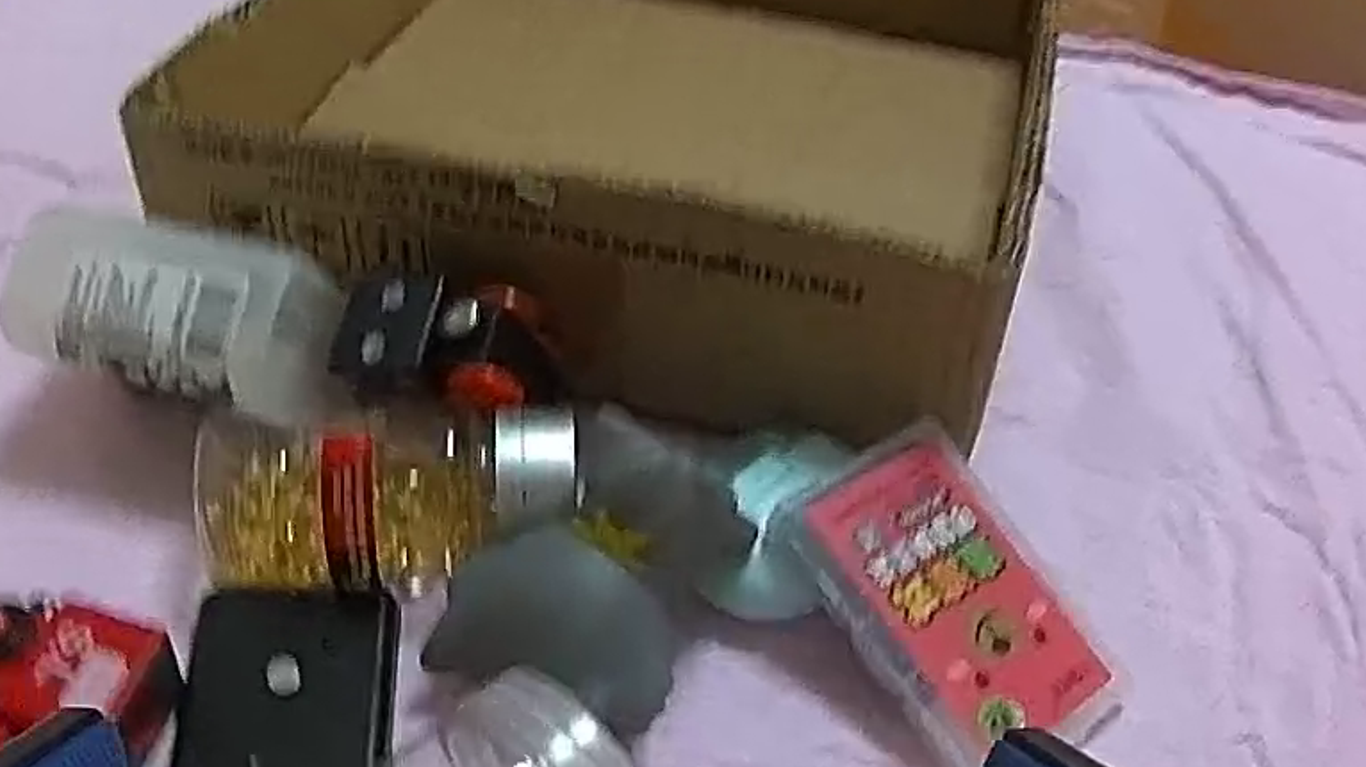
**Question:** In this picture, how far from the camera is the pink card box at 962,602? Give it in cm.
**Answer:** 30.0 cm or so.

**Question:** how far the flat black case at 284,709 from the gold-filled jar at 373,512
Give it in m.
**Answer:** My estimate is 0.050 m.

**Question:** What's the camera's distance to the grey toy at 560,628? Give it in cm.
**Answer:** 28.0 cm from the camera.

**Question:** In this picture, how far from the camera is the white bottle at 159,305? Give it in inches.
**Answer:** It's roughly 12.9 in from the lens.

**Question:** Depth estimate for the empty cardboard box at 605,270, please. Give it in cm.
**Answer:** Roughly 33.7 cm from the viewpoint.

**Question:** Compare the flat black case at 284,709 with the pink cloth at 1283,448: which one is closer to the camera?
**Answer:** That would be the flat black case.

